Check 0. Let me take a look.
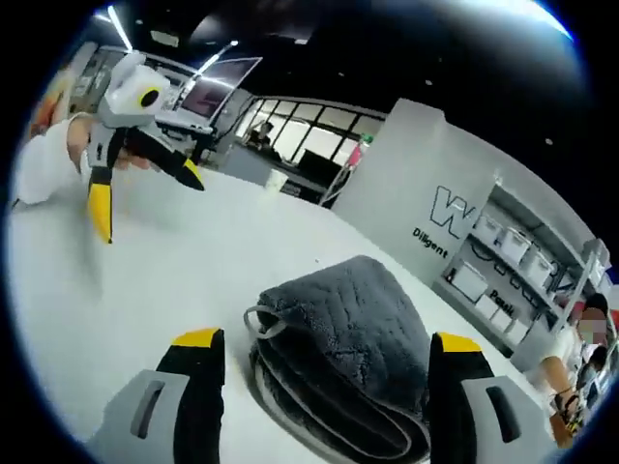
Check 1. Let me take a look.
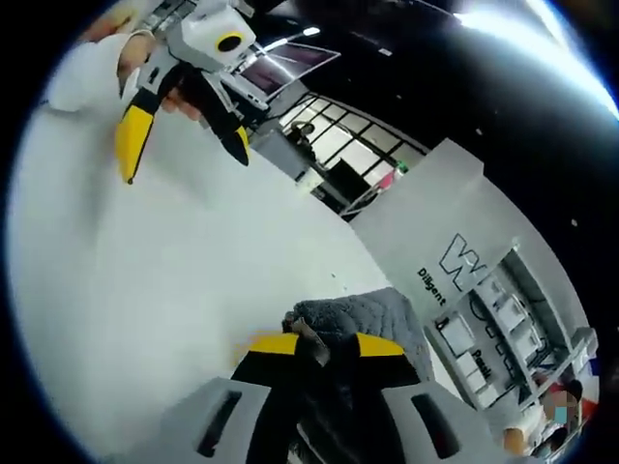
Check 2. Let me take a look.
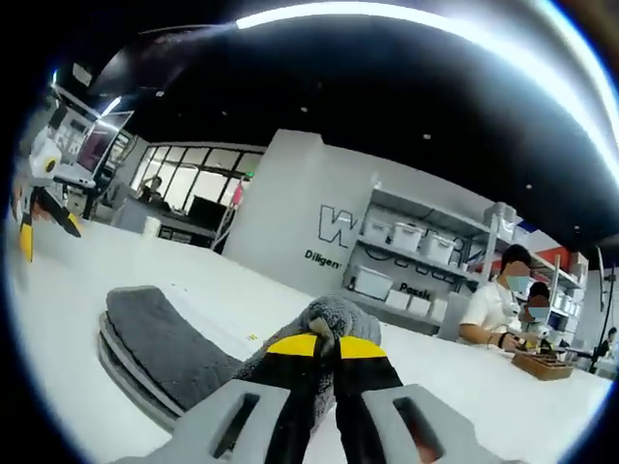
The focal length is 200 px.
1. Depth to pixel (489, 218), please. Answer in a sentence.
I'd say 1.986 meters.
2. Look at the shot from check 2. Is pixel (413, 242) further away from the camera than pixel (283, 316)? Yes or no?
yes
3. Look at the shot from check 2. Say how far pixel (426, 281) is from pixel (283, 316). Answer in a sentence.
It's about 2.383 meters.
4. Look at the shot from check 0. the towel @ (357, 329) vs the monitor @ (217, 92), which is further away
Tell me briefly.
the monitor
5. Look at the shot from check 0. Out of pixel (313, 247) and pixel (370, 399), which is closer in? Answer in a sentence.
That would be pixel (370, 399).
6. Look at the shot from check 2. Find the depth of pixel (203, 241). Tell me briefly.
Close to 2.599 meters.
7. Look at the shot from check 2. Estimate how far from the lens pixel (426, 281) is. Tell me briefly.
Somewhere near 2.377 meters.
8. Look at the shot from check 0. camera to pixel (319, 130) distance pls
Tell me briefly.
About 4.068 meters from the camera.
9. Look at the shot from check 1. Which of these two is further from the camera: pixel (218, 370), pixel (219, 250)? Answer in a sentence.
My answer is pixel (219, 250).
